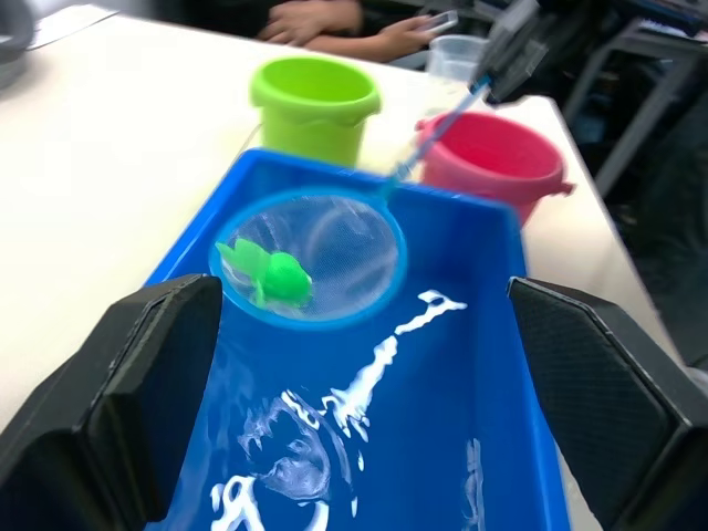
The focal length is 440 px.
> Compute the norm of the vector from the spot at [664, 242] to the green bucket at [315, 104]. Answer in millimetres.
roughly 1241 mm
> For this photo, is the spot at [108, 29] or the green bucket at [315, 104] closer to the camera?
Should be the green bucket at [315, 104].
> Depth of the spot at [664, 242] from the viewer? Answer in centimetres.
I'd say 118.0 cm.
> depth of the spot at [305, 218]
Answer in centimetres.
It's roughly 21.2 cm from the lens.
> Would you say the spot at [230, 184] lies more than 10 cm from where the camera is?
yep
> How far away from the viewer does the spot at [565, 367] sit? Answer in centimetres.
Depth: 7.7 cm.
